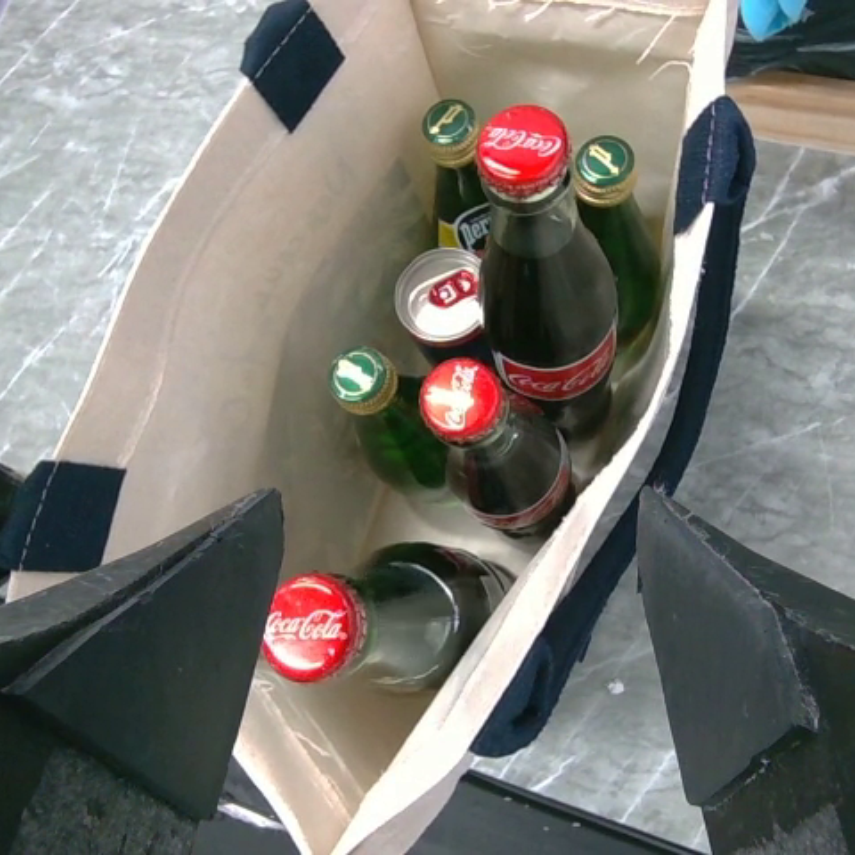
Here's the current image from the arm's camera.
Q1. Where is the cola bottle at (x=547, y=285) left-right relative to the gripper fingers, and how far (cm)?
A1. 2.9 right

Q2. Fingertips to the navy strap at (x=718, y=152): how far (cm)? Number only.
A2. 14.5

Q3. Is the green bottle at (x=449, y=123) on the gripper's line, within 5 centimetres? Return a boolean.
A3. True

Q4. How far ahead, along the approach direction, is the bag at (x=294, y=221) from the gripper fingers (cm)? Number only.
A4. 18.9

Q5. The bag at (x=294, y=221) right of the gripper? Return a boolean.
A5. False

Q6. Distance the end effector must still advance to draw even with the green bottle at (x=449, y=123) (cm)? Number only.
A6. 22.8

